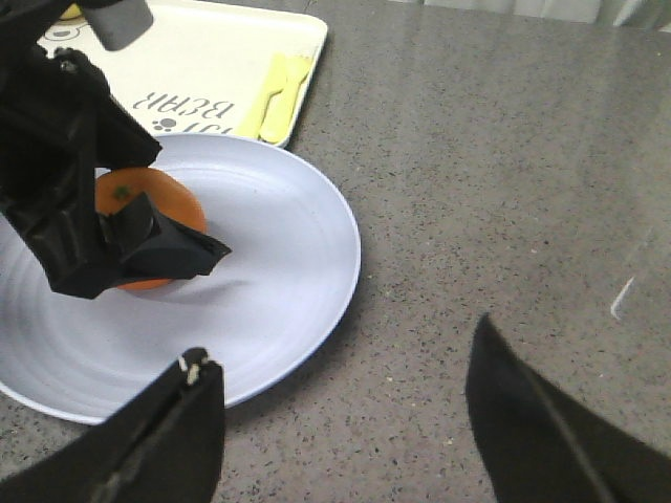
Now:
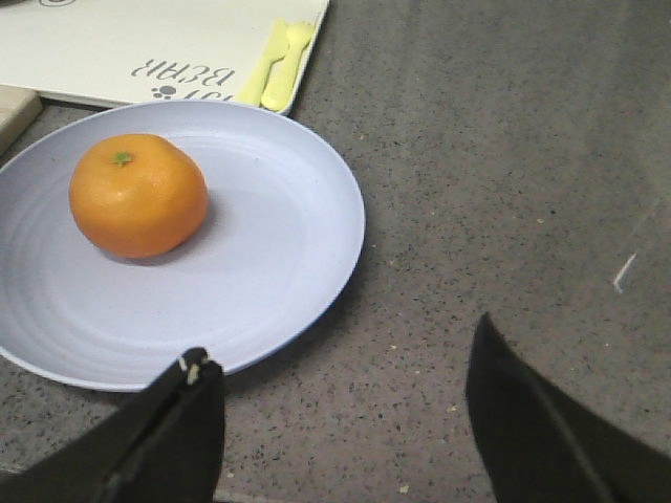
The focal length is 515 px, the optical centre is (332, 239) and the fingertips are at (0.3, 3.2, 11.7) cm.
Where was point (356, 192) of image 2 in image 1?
[352, 222]
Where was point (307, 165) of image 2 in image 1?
[304, 196]
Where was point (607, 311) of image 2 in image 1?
[601, 342]
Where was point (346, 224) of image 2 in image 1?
[342, 255]
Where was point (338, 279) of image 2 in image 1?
[335, 310]
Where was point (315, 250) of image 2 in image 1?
[312, 281]
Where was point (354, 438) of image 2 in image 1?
[351, 473]
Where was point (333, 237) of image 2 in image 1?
[330, 268]
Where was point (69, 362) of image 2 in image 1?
[67, 396]
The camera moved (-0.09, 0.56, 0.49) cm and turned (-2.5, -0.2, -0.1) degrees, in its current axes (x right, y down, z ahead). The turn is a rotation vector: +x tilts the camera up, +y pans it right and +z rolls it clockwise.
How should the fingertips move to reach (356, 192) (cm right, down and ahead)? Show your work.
In image 1: (352, 222)
Lens distortion: small
Corrected for the turn = (352, 222) rotated by (2.5, 0.2, 0.1) degrees = (354, 199)
Disparity in y = 199 - 192 = 7 px, too small to triangulate
Depth ~ 32.7 cm
Right of the camera = (x - centre x) * depth / focal length = (356 - 332) * 32.7 / 515 = 1.5 cm
Down from the camera = (y - centre y) * depth / focal length = (192 - 239) * 32.7 / 515 = -3.0 cm
From the fingertips = (right, down, depth) - fingertips = (1.5, -3.0, 32.7) - (0.3, 3.2, 11.7) = (1.2, -6.2, 21.0) cm
Would the fingertips close on that exact spot? no
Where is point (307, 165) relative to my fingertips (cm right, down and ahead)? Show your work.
In image 1: (304, 196)
Lens distortion: small
Corrected for the turn = (304, 196) rotated by (2.5, 0.2, 0.1) degrees = (306, 173)
Disparity in y = 173 - 165 = 8 px, too small to triangulate
Depth ~ 35.7 cm
Right of the camera = (x - centre x) * depth / focal length = (307 - 332) * 35.7 / 515 = -1.7 cm
Down from the camera = (y - centre y) * depth / focal length = (165 - 239) * 35.7 / 515 = -5.1 cm
From the fingertips = (right, down, depth) - fingertips = (-1.7, -5.1, 35.7) - (0.3, 3.2, 11.7) = (-2.0, -8.3, 24.0) cm
Would the fingertips close on that exact spot? no
